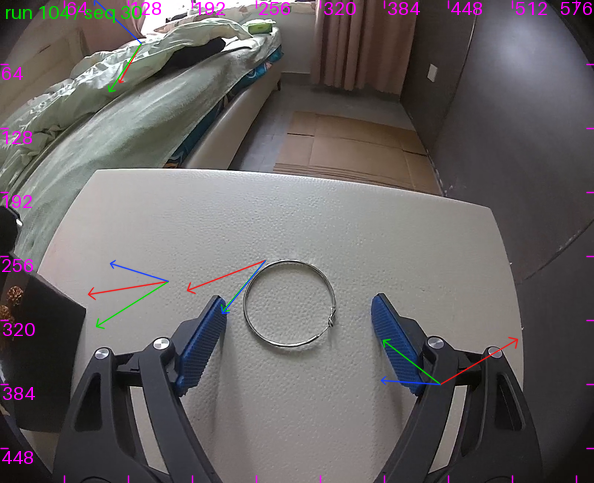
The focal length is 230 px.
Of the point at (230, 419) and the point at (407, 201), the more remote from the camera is the point at (407, 201).
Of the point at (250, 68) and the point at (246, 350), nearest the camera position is the point at (246, 350).
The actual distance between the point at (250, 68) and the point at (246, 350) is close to 919 millimeters.
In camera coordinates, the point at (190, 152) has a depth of 473 millimeters.
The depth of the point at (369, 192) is 167 millimeters.
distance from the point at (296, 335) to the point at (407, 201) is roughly 127 millimeters
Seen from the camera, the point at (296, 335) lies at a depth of 113 millimeters.
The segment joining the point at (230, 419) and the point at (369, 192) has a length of 176 millimeters.
